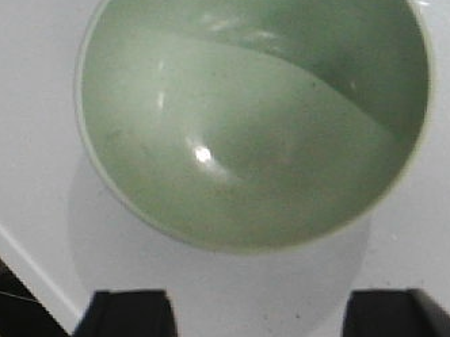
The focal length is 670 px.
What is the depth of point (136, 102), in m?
0.28
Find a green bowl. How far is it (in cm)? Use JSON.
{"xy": [252, 85], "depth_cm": 29.8}
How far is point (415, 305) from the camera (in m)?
0.10
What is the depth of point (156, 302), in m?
0.10
